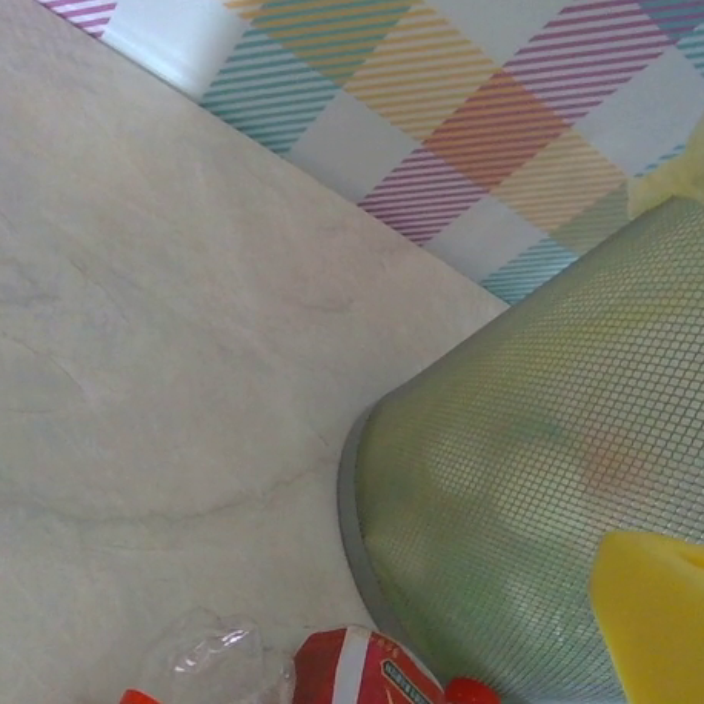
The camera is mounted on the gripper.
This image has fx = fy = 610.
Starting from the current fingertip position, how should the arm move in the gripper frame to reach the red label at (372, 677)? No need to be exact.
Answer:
The fingertips will meet the red label at (372, 677) after a gripper-frame move of 4 centimetres right, 17 centimetres down and 10 centimetres forward.
